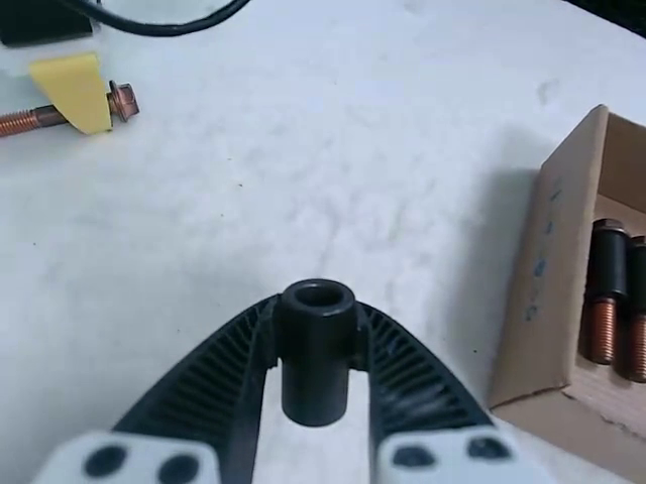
| depth of the sleeve | 120 mm |
| longest side of the sleeve | 42 mm |
| grip width for the sleeve | 22 mm |
